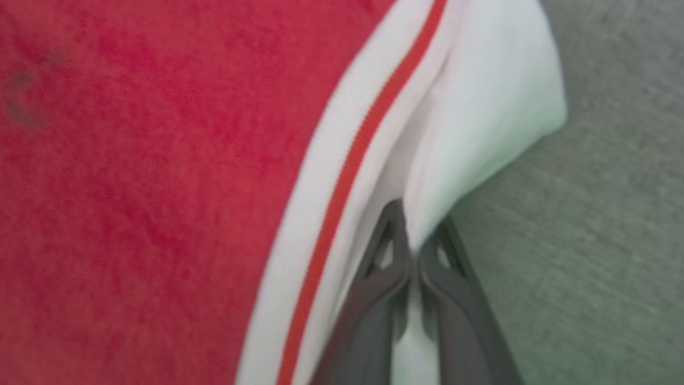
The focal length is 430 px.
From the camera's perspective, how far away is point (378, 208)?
95 millimetres

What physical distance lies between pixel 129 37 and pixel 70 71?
0.018 m

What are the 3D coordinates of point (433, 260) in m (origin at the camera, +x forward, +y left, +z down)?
(0.082, -0.018, 0.013)

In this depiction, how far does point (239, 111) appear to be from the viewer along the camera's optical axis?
0.346 feet

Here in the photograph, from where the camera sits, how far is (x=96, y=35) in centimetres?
11.3

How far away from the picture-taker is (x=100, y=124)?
11.3cm

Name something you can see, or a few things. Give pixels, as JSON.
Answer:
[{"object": "white sleeve", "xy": [490, 70]}]

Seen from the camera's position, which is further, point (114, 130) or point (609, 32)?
point (114, 130)

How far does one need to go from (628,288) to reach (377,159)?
6.3 cm

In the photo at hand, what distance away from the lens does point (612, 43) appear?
85mm

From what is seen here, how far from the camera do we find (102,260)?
0.115 metres

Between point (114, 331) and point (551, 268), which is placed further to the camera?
point (114, 331)

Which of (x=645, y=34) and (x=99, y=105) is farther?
(x=99, y=105)

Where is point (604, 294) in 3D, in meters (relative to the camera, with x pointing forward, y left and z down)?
(0.088, -0.058, 0.023)

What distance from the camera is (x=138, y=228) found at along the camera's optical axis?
0.368 ft

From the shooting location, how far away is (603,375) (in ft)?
0.291

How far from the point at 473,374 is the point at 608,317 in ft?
0.159

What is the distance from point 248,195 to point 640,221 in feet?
0.295
